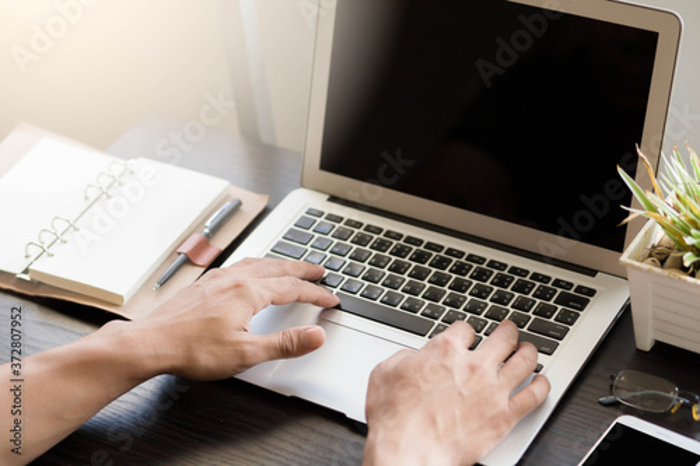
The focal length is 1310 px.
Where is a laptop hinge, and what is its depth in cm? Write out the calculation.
Position in the image: (465, 235)
Edges: (328, 199), (597, 272)
Span in the image = sqrt((597 - 328)**2 + (272 - 199)**2) = 279 px
Actual span ~ 24.1 cm
Depth = focal length * actual span / span in the image = 1310 * 24.1 / 279 = 113.2 cm
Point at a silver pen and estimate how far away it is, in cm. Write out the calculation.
Position in the image: (206, 234)
Edges: (153, 290), (238, 199)
Span in the image = sqrt((238 - 153)**2 + (290 - 199)**2) = 125 px
Actual span ~ 11.5 cm
Depth = focal length * actual span / span in the image = 1310 * 11.5 / 125 = 120.5 cm
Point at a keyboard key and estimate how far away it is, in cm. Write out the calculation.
Position in the image: (385, 314)
Edges: (338, 295), (431, 328)
Span in the image = sqrt((431 - 338)**2 + (328 - 295)**2) = 99 px
Actual span ~ 8.2 cm
Depth = focal length * actual span / span in the image = 1310 * 8.2 / 99 = 108.5 cm
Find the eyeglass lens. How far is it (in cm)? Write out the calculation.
Position in the image: (644, 391)
Edges: (613, 382), (675, 399)
Span in the image = sqrt((675 - 613)**2 + (399 - 382)**2) = 64 px
Actual span ~ 5.0 cm
Depth = focal length * actual span / span in the image = 1310 * 5.0 / 64 = 102.3 cm
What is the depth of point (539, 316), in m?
1.074
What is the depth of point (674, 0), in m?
1.182
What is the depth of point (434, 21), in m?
1.120
